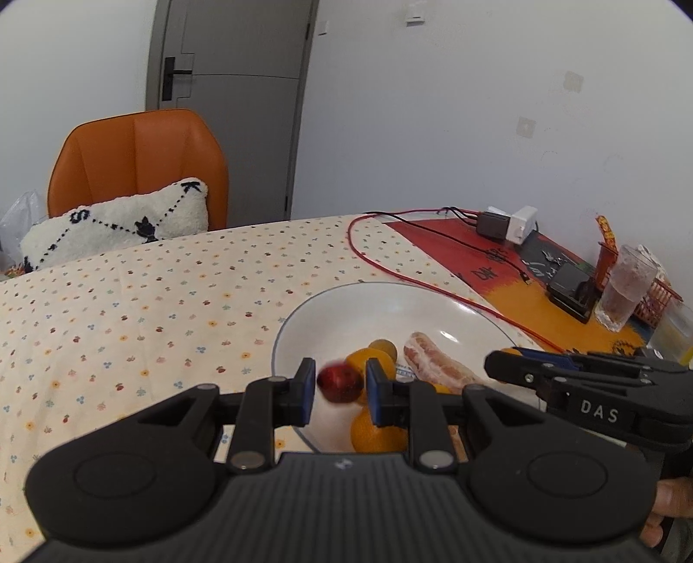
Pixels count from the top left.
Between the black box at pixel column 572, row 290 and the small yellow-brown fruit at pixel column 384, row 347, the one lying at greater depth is the black box.
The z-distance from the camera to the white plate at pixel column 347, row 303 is 11.4 in.
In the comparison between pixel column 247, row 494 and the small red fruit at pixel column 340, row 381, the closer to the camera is pixel column 247, row 494.
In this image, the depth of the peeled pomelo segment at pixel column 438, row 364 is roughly 9.8 in.
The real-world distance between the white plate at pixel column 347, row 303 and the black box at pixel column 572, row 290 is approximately 15.4 in.
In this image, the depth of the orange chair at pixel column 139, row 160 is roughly 26.2 in.
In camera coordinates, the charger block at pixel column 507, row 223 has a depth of 21.5 in.
